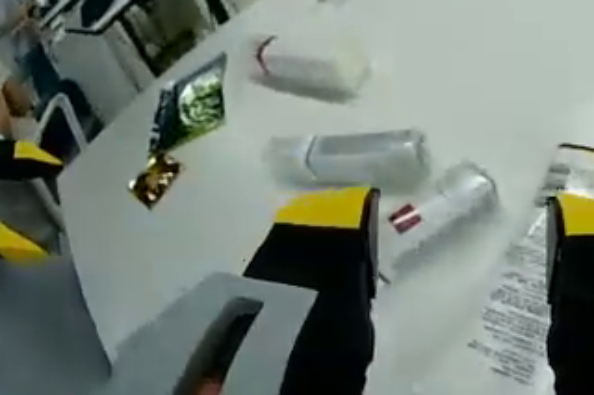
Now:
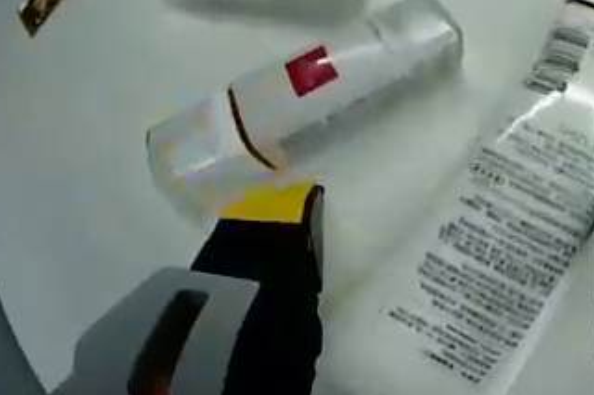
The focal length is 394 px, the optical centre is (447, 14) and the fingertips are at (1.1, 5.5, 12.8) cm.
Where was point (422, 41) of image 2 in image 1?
[470, 190]
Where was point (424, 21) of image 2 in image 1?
[469, 178]
